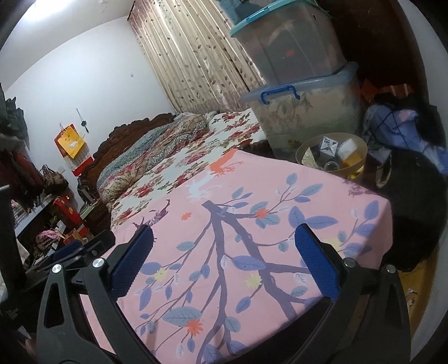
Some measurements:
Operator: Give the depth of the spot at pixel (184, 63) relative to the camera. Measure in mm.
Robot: 1688 mm
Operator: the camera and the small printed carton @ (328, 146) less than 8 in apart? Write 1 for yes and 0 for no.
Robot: 0
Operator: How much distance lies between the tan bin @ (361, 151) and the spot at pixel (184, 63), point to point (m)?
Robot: 2.047 m
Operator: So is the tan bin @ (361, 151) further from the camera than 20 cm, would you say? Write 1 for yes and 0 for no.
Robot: 1
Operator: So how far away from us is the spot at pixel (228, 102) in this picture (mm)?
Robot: 1747 mm
